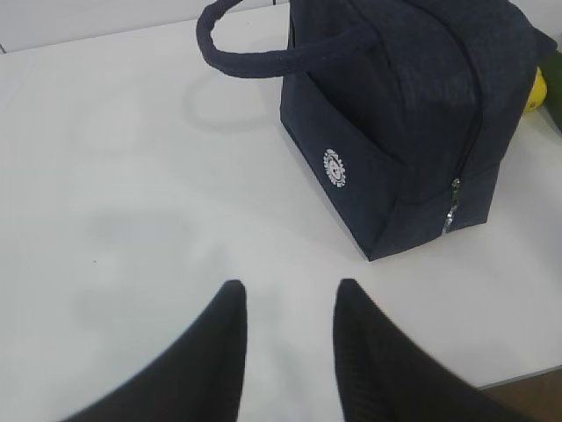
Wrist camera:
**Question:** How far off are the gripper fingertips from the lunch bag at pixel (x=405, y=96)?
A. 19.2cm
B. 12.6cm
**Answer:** A. 19.2cm

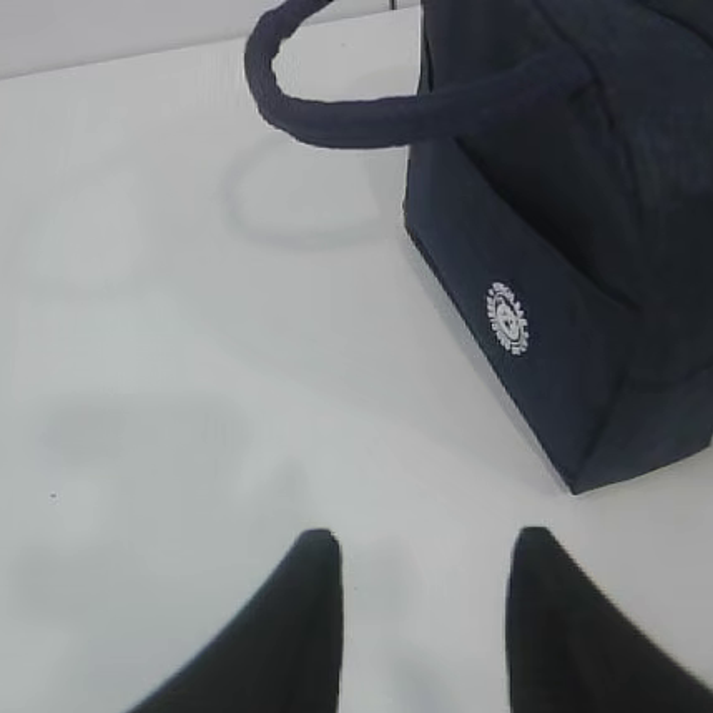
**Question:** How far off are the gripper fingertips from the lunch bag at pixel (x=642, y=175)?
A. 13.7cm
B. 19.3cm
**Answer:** B. 19.3cm

